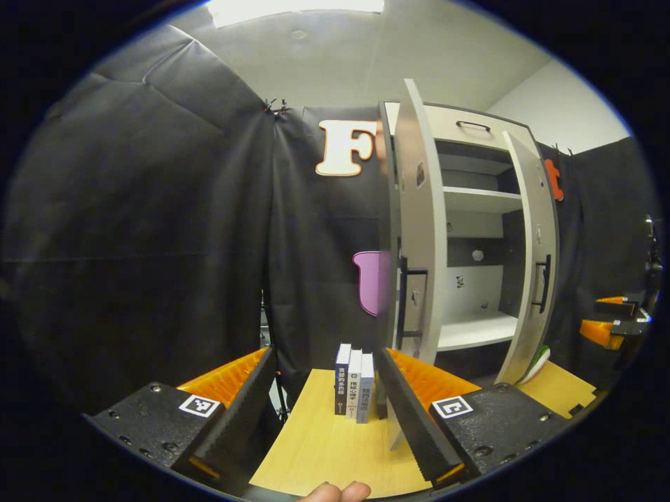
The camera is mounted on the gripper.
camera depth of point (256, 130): 67.5 cm
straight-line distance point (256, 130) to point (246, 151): 15.3 cm
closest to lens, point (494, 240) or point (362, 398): point (362, 398)
